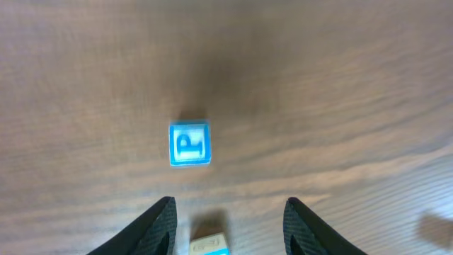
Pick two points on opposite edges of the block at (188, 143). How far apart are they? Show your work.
True size ≈ 3.1 cm
Opposite edges: (169, 143), (210, 143)
Size in the image = 210 - 169 = 41 px
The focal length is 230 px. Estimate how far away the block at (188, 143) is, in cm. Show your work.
Distance from the camera = focal length · true size / size in the image = 230 · 3.1 / 41 = 17.4 cm
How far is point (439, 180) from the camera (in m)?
0.230
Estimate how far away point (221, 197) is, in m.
0.201
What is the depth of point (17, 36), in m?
0.194
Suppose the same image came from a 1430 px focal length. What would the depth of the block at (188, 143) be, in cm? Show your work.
Distance from the camera = focal length · true size / size in the image = 1430 · 3.1 / 41 = 108.1 cm
